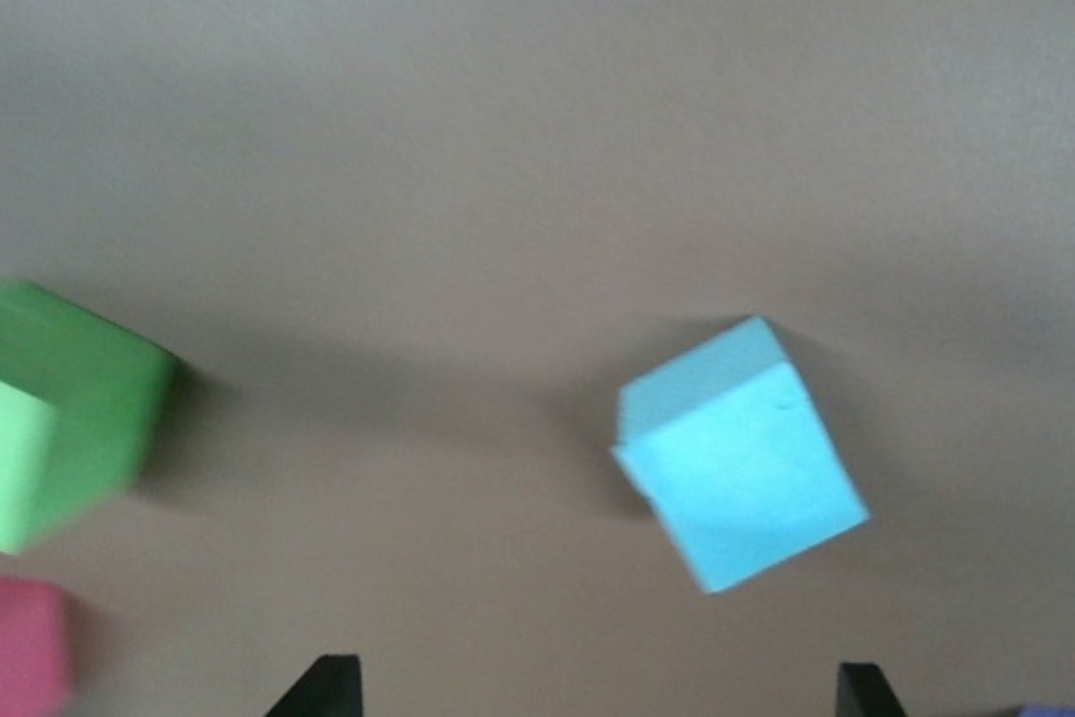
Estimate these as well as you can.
measured depth of the red block seen at (19, 668) (inches): 12.6
measured depth of the light blue block seen at (737, 456) (inches): 9.9
measured depth of the green block seen at (53, 410) (inches): 9.8
the light blue block seen at (737, 456) grasp width (inches): 2.4
